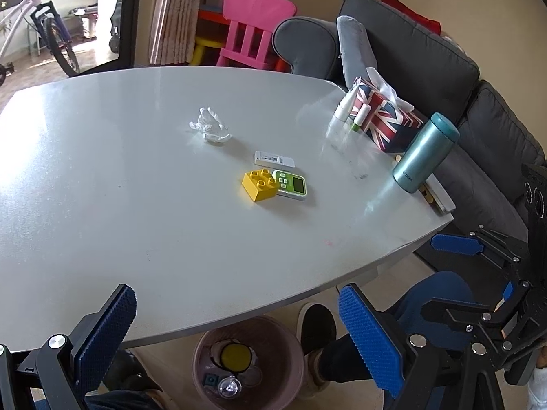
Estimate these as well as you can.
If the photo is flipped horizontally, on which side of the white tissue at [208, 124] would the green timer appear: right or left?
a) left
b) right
a

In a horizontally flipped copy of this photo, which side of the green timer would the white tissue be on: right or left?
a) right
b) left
a

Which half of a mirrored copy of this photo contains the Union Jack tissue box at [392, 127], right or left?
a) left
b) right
a

